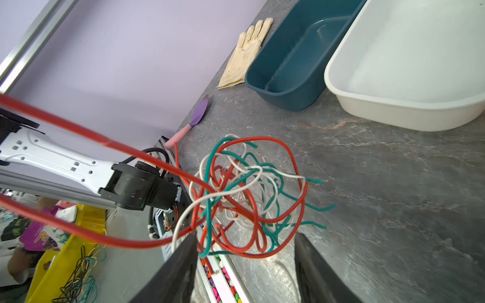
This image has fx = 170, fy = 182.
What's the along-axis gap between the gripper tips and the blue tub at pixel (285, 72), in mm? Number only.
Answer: 358
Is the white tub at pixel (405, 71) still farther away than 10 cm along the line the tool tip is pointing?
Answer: Yes.
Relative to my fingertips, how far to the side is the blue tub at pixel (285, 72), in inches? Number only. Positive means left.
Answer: -3.8
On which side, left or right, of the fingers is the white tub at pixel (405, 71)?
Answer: right
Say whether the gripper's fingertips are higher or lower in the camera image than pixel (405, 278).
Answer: Higher.
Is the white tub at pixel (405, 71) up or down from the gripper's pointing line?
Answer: up
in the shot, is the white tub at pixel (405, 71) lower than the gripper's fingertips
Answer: No.
